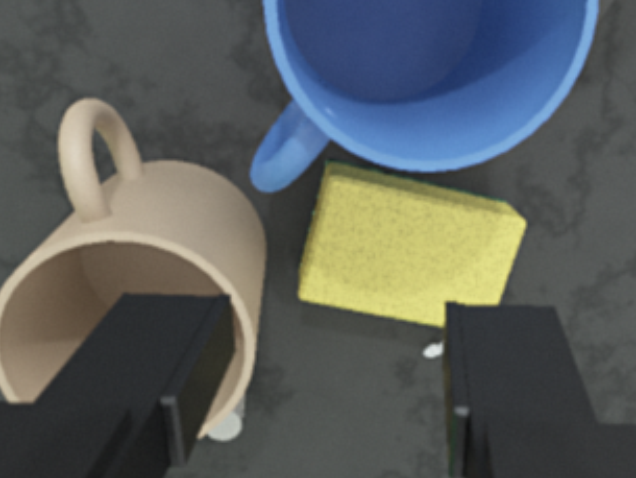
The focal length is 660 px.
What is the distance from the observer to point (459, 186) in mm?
310

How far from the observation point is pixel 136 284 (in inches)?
12.55

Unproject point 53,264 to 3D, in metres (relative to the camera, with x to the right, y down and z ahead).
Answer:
(-0.104, 0.010, 0.275)

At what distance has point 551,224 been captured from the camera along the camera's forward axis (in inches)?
12.54

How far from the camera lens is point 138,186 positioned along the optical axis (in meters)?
0.264

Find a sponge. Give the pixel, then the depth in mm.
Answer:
[405, 245], 286 mm

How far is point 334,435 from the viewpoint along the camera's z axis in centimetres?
35.8

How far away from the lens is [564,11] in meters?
0.188

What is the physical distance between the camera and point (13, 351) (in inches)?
9.53

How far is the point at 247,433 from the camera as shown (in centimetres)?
35.6
